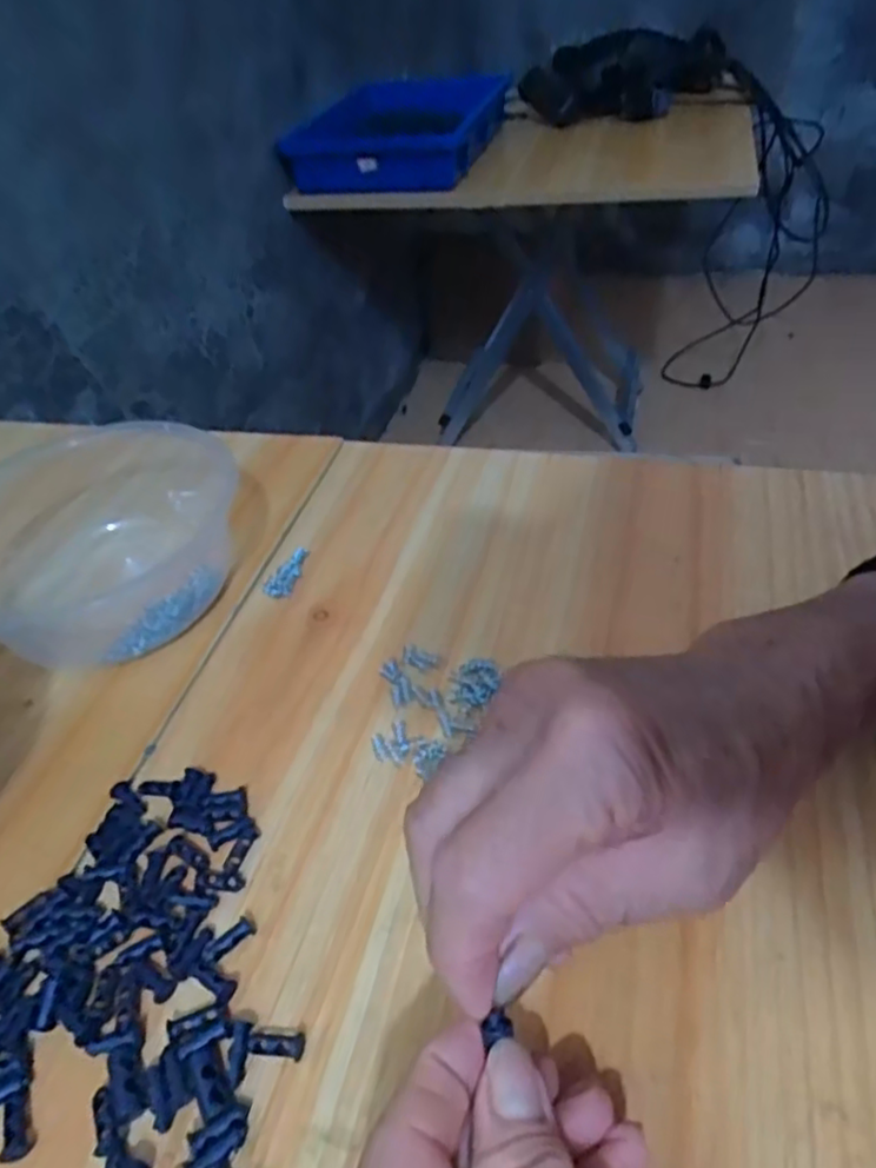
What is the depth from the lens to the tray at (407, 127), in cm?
107.9
